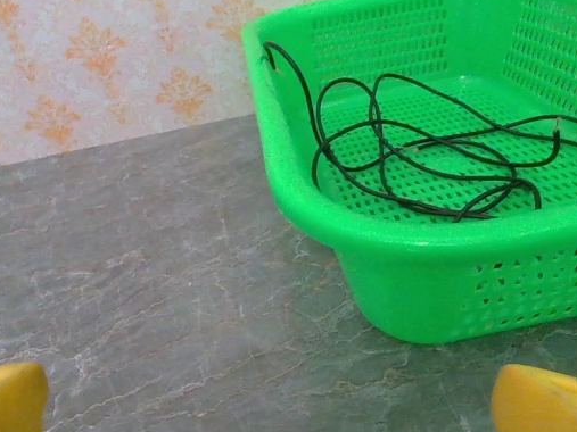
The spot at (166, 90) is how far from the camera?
Roughly 460 mm from the viewpoint.
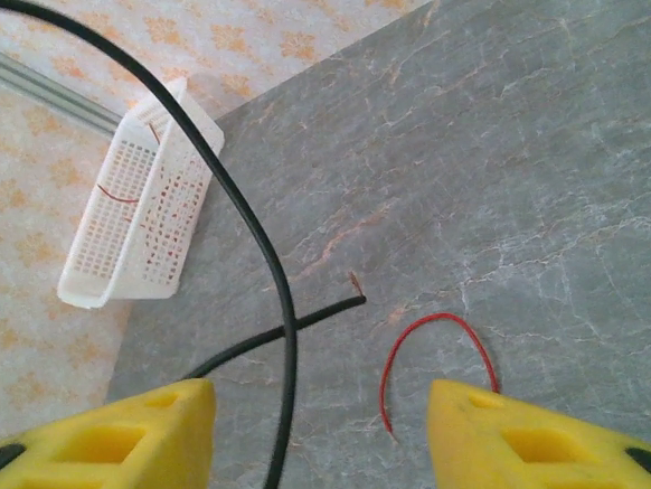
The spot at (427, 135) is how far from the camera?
Roughly 402 mm from the viewpoint.
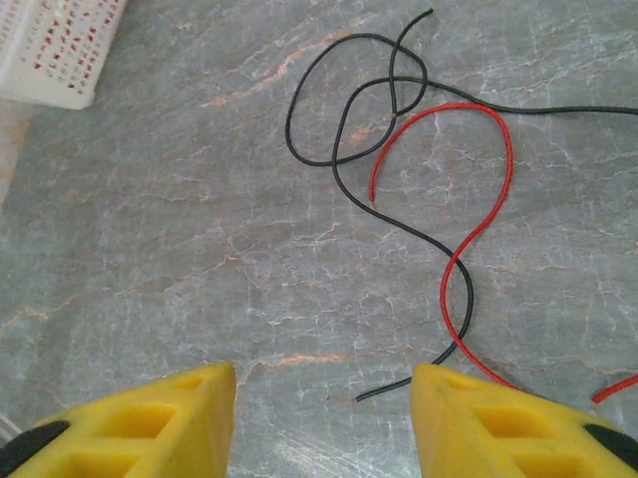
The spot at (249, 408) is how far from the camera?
Roughly 300 mm from the viewpoint.
